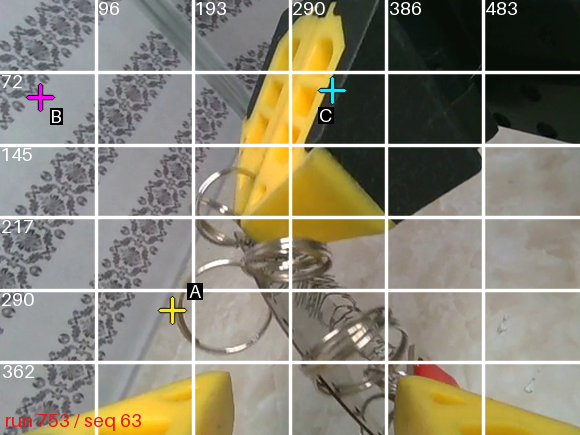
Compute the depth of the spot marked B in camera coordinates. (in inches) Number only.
25.4

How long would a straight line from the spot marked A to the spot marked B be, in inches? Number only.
14.0

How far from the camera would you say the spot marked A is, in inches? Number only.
26.2

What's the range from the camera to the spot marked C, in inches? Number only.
4.1

